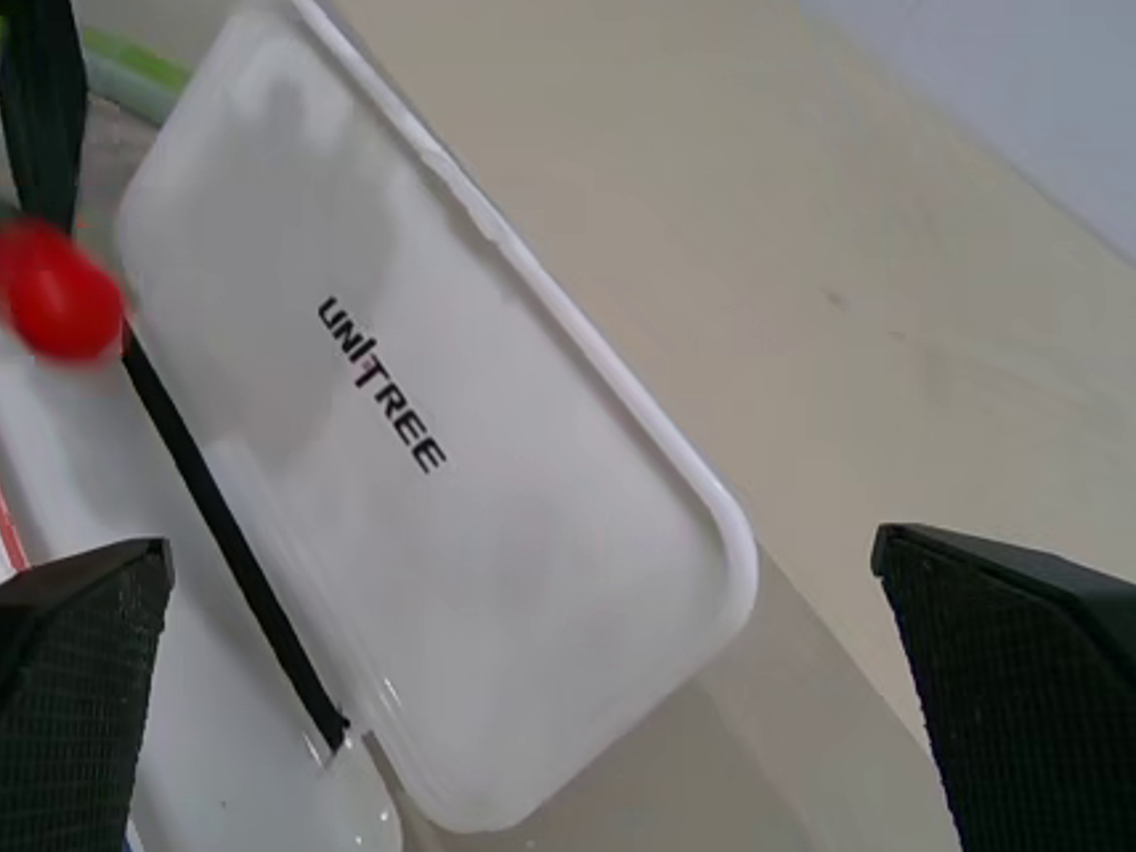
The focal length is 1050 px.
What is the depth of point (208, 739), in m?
0.22
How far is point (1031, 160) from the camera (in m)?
0.61
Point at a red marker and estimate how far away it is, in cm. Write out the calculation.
Position in the image: (38, 282)
Edges: (16, 333), (87, 257)
Apparent size = √((87 − 16)² + (333 − 257)²) = 104 px
Actual size ≈ 2.1 cm
Distance = focal length × actual size / apparent size = 1050 × 2.1 / 104 = 21.2 cm
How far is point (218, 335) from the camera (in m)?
0.27
